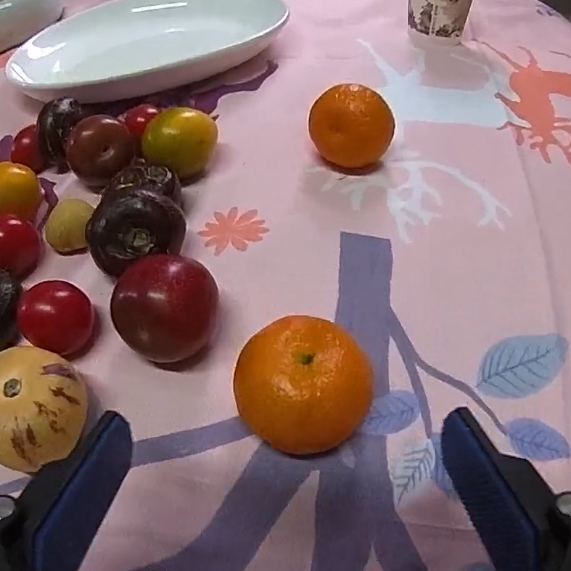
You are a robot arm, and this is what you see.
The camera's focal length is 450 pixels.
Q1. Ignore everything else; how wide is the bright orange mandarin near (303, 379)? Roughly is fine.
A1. 4 cm

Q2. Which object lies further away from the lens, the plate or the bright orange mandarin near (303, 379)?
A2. The plate

